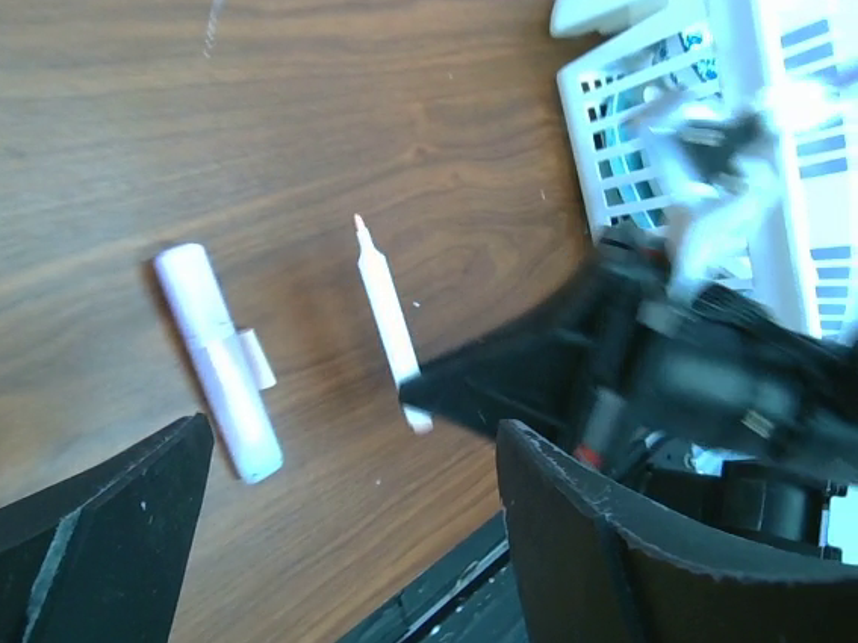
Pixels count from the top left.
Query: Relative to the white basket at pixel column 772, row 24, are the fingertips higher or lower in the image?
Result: The fingertips are lower in the image.
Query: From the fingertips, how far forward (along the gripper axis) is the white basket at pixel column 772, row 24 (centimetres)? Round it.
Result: 27 cm in the pointing direction.
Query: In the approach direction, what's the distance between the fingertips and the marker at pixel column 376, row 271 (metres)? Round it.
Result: About 0.13 m, forward only.
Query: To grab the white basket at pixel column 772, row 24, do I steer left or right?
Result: Confirmed: right.
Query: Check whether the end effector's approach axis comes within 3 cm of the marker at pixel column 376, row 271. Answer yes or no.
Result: No.
